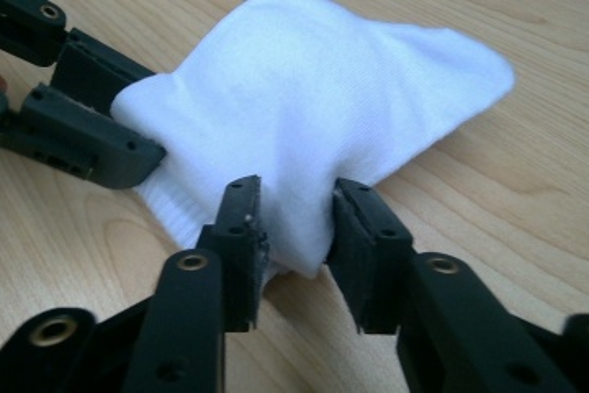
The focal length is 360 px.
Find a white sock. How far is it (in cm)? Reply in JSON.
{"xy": [331, 90], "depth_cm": 10.4}
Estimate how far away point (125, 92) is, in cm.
10.2
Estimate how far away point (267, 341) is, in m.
0.108
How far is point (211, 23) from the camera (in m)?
0.185
